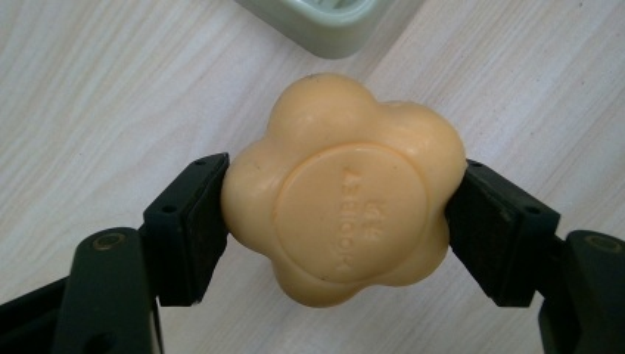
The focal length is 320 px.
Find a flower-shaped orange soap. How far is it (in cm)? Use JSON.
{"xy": [341, 185], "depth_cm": 7.5}
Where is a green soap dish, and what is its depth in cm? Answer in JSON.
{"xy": [329, 25], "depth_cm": 13.3}
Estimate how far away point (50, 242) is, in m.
0.17
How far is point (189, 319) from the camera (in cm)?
16.5
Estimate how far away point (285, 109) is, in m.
0.08
